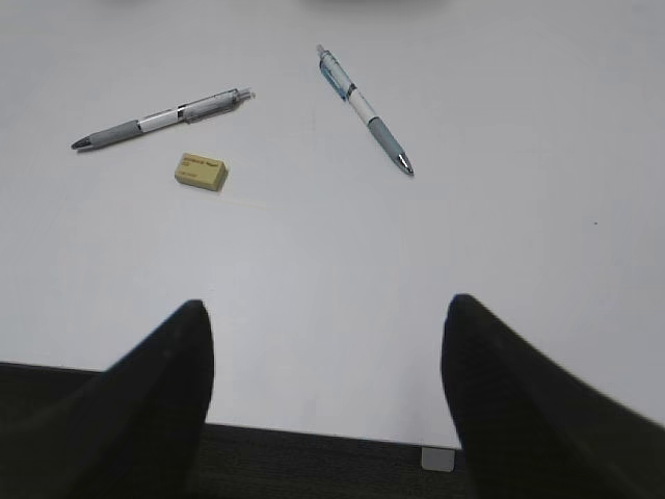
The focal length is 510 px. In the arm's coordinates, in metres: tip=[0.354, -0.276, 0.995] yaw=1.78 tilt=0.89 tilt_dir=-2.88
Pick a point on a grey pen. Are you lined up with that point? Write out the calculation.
Grey pen: at (161, 116)
Spot straight below the gripper: (346, 428)
Offset right in the picture ≈ -0.140 m
Offset up in the picture ≈ 0.233 m
Picture right, in the arm's axes = (cos(yaw), sin(yaw)) = (cos(1.78), sin(1.78)) = (-0.208, 0.978)
Picture up, in the arm's axes = (-sin(yaw), cos(yaw)) = (-0.978, -0.208)
Move = offset right · picture right + offset up · picture up = -0.140 · (-0.208, 0.978) + 0.233 · (-0.978, -0.208) = (-0.199, -0.185) m
Goal = tip + move = (0.354, -0.276) + (-0.199, -0.185) = (0.155, -0.461) m
Length of the move = √((-0.199)² + (-0.185)²) = 0.272 m
Lined up (within 0.02 m)? 0.272 ≥ 0.02, so no
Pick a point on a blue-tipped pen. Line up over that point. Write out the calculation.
Blue-tipped pen: at (364, 107)
Spot straight below the gripper: (346, 428)
Offset right in the picture ≈ 0.022 m
Offset up in the picture ≈ 0.238 m
Picture right, in the arm's axes = (cos(yaw), sin(yaw)) = (cos(1.78), sin(1.78)) = (-0.208, 0.978)
Picture up, in the arm's axes = (-sin(yaw), cos(yaw)) = (-0.978, -0.208)
Move = offset right · picture right + offset up · picture up = 0.022 · (-0.208, 0.978) + 0.238 · (-0.978, -0.208) = (-0.237, -0.028) m
Goal = tip + move = (0.354, -0.276) + (-0.237, -0.028) = (0.117, -0.304) m
Length of the move = √((-0.237)² + (-0.028)²) = 0.239 m
Lined up already (within 0.02 m)? 0.239 ≥ 0.02, so no
